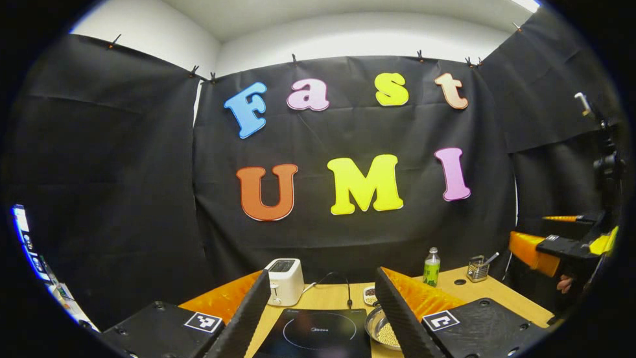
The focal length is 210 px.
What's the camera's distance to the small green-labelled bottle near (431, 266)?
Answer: 572 millimeters
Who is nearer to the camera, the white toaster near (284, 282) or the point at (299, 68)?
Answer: The white toaster near (284, 282)
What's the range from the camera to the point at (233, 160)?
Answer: 975 millimeters
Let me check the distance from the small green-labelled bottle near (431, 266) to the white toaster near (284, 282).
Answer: 498 millimeters
